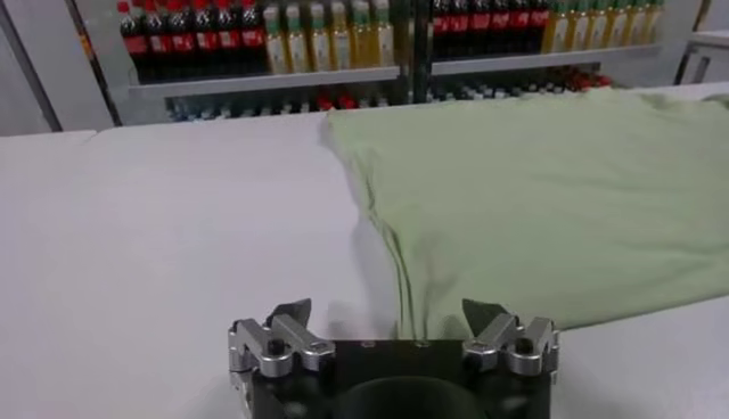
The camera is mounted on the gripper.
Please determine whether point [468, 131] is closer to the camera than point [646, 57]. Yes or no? Yes.
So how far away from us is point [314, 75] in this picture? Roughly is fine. 1253 mm.
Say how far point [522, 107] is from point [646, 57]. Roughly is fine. 1188 mm.
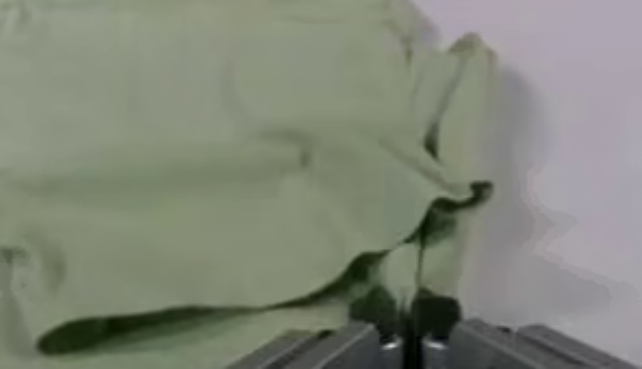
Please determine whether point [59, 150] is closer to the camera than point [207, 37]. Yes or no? Yes.
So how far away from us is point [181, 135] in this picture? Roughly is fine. 341 mm.
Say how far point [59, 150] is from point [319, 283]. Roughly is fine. 149 mm.
